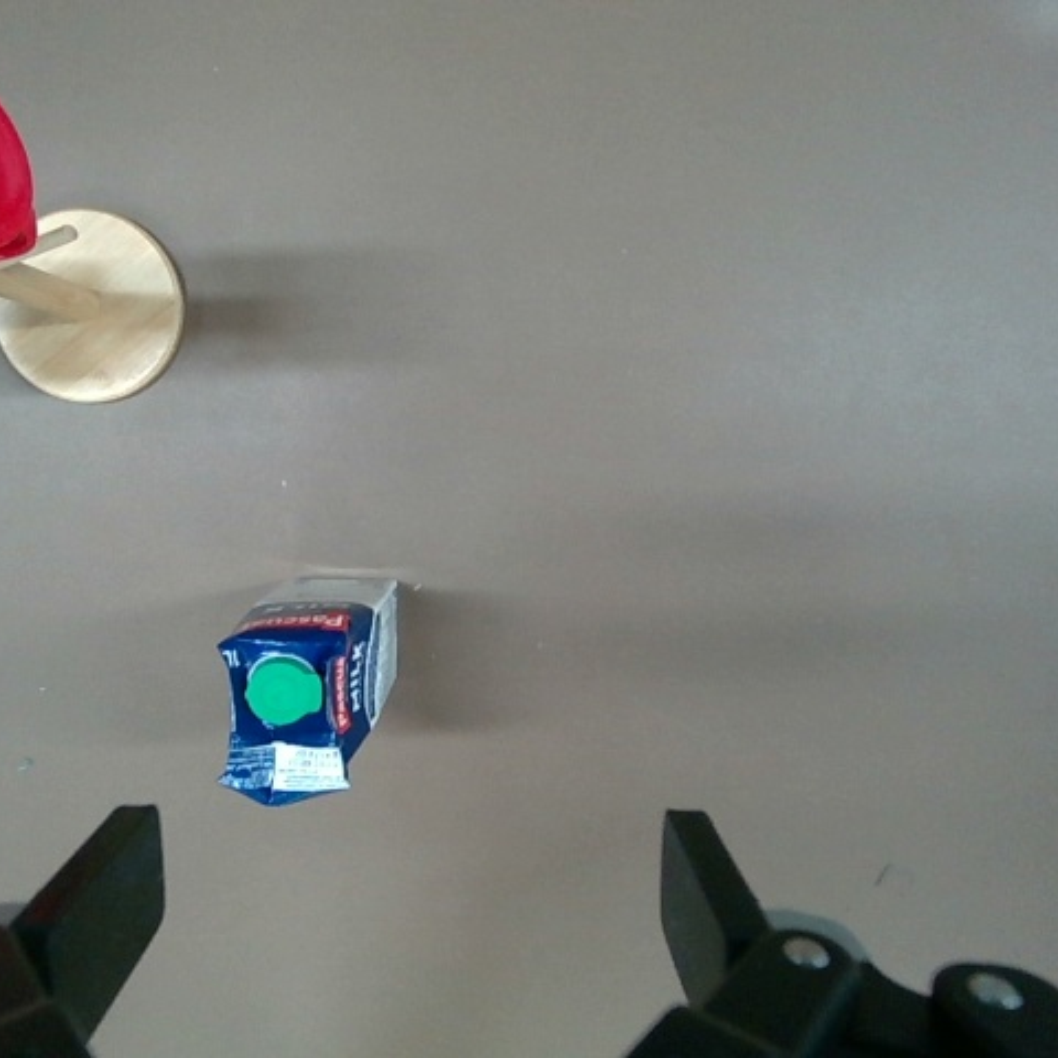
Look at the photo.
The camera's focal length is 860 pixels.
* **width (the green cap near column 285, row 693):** 3.5 cm
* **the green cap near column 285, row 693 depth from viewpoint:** 39.9 cm
